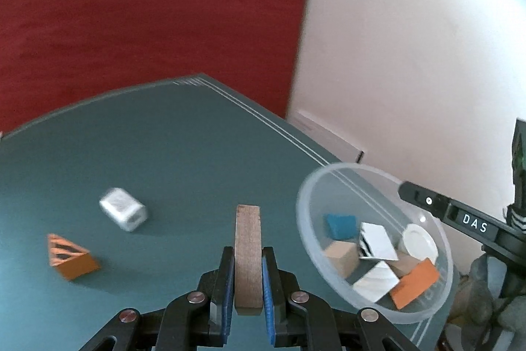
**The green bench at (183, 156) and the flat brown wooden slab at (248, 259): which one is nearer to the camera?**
That would be the flat brown wooden slab.

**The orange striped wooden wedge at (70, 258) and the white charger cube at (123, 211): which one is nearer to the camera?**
That would be the orange striped wooden wedge.

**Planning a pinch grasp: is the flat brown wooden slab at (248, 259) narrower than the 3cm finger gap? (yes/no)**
yes

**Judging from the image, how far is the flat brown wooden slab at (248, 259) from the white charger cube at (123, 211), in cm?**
They're about 14.5cm apart.

